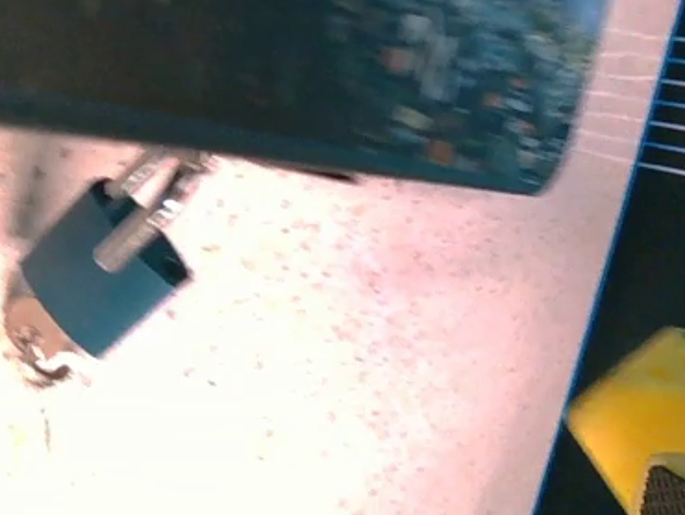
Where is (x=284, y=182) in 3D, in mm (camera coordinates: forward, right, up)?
(204, -17, 21)

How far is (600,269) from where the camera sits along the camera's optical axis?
591 mm

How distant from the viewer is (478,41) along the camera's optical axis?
0.353 feet

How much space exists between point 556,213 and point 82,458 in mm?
345

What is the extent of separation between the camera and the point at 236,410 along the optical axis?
0.216m

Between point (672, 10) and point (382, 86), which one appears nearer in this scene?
point (382, 86)

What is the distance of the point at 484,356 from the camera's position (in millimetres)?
404

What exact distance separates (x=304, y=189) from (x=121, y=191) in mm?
100

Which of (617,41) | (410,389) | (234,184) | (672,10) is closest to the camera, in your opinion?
(234,184)

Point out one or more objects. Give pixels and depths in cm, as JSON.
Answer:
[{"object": "box", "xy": [460, 2], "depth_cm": 9.9}]

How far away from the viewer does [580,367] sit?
675 mm

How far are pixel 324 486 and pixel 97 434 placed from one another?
0.131 m

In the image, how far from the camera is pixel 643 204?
651 millimetres

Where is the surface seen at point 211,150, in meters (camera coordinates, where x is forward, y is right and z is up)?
(0.067, -0.012, 0.010)

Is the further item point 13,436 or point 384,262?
point 384,262

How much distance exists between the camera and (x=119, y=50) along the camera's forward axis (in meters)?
0.054

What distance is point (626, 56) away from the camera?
486 millimetres

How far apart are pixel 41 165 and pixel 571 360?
1.727 feet
